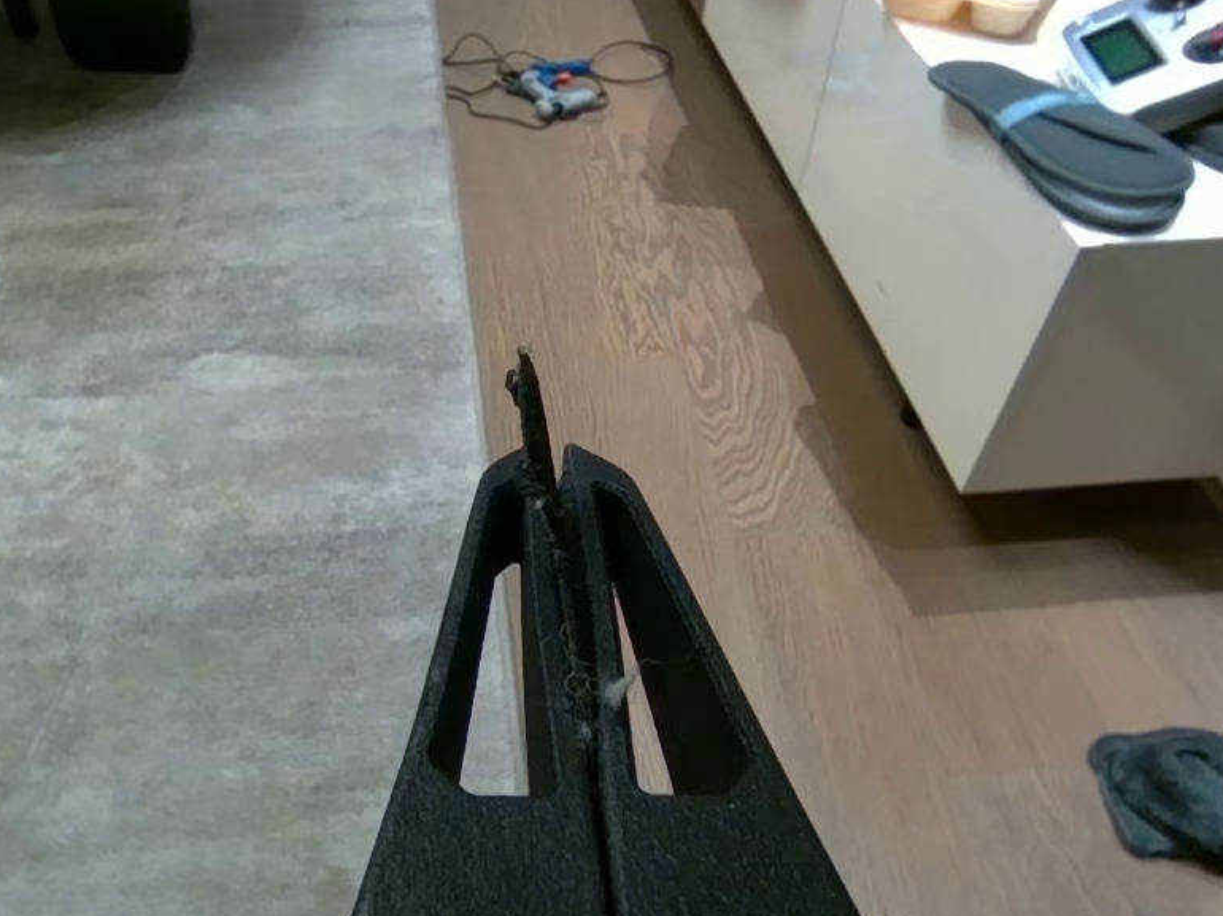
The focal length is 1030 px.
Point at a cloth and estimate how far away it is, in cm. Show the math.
Pixel: (1187, 805)
Edges: (1189, 861), (1215, 732)
Size in the image = sqrt((1215 - 1189)^2 + (861 - 732)^2) = 132 px
Physical size: about 11.8 cm
Distance = focal length * physical size / size in the image = 1030 * 11.8 / 132 = 92.1 cm
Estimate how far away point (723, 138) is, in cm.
170.8
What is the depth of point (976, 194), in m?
0.95
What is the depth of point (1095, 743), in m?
0.96
